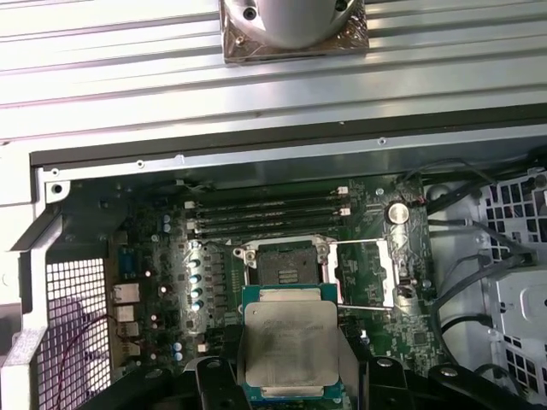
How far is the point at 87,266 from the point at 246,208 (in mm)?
148

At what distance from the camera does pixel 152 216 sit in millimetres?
340

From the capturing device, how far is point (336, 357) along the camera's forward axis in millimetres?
156

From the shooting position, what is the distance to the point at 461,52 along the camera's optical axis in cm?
36.9

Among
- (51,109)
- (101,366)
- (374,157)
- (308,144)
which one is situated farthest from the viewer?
(51,109)

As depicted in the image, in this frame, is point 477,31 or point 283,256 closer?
point 283,256

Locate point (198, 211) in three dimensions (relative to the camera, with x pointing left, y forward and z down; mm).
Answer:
(71, 333, 3)

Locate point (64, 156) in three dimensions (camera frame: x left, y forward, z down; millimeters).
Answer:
(119, 194, -30)

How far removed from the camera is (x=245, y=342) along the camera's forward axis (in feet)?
0.512

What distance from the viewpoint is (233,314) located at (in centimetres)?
33.0

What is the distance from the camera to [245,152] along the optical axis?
7.56 inches

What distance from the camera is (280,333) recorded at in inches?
6.22

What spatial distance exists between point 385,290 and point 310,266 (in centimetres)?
7.3

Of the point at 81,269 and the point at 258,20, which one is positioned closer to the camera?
the point at 81,269

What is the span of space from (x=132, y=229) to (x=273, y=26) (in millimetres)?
247

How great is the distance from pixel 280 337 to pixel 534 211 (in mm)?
250

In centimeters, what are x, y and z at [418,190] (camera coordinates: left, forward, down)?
(-14.6, 33.7, -1.8)

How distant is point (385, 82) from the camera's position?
0.369m

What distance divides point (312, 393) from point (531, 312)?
0.195 metres

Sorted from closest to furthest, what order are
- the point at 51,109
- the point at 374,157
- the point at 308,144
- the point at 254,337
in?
the point at 254,337 < the point at 308,144 < the point at 374,157 < the point at 51,109

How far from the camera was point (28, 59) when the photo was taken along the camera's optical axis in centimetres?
36.9

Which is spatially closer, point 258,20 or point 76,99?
point 258,20

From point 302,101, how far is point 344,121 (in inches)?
7.50
